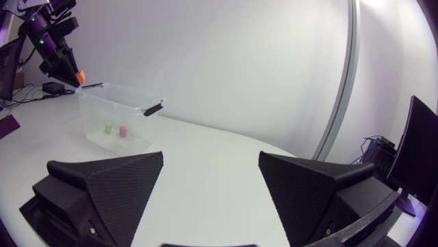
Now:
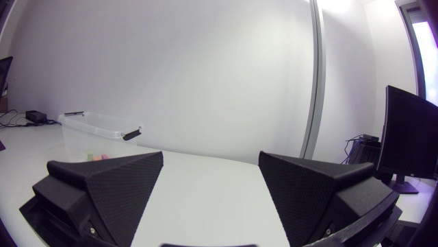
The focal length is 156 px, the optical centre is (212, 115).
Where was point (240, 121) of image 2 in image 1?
[265, 100]
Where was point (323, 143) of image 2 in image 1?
[342, 135]
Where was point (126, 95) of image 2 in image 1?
[148, 64]
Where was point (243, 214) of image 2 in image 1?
[256, 200]
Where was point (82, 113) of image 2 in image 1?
[101, 85]
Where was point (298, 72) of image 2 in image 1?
[328, 58]
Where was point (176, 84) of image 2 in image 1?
[202, 55]
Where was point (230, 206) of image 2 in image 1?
[246, 190]
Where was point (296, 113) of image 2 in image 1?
[321, 100]
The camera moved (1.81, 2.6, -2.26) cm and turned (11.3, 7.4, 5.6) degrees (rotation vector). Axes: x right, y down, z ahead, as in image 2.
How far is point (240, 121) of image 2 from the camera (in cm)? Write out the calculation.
Match in image 1: (265, 100)
Lens distortion: small
Without the rotation = (265, 100) rotated by (-11.3, -7.4, -5.6) degrees = (243, 127)
Parallax in y = 127 - 121 = 6 px, too small to triangulate
Estimated depth: about 83.1 cm
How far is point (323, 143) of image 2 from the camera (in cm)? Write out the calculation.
Match in image 1: (342, 135)
Lens distortion: too large to triangulate
Estimated depth: about 90.3 cm
